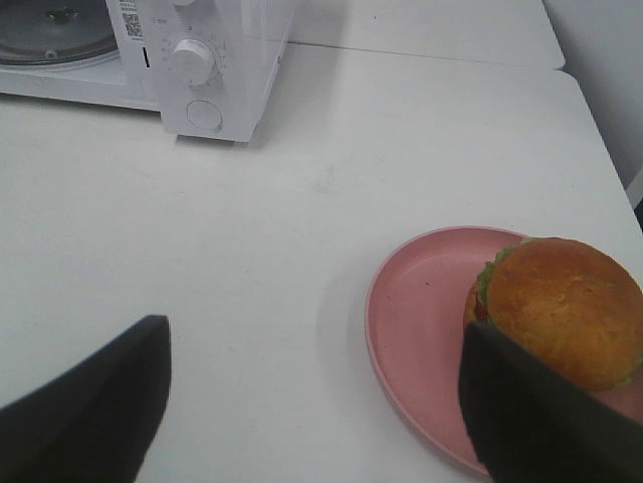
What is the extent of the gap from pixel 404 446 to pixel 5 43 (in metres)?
0.564

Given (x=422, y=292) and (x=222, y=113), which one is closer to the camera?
(x=422, y=292)

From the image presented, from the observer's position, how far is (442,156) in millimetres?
544

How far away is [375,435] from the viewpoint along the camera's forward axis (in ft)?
1.118

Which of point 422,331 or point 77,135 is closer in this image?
point 422,331

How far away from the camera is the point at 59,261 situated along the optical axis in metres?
0.433

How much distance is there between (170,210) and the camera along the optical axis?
47.7 cm

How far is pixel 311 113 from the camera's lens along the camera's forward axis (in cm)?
58.9

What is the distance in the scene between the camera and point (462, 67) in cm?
66.6

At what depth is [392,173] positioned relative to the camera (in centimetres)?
52.3

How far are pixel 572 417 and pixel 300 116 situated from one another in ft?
1.735

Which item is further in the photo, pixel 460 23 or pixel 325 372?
pixel 460 23

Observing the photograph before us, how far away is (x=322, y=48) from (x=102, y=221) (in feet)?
1.253

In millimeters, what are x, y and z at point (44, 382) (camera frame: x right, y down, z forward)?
(-196, 114, 360)

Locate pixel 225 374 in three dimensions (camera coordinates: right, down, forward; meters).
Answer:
(-0.070, 0.111, 0.367)

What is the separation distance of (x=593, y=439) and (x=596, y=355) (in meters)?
0.247

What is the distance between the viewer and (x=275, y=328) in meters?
0.394

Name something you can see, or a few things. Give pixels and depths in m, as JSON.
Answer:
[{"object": "open white microwave", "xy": [216, 60], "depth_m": 0.461}, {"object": "glossy brown-bunned burger", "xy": [564, 308], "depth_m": 0.300}, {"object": "round pink plate", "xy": [422, 323], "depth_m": 0.394}]
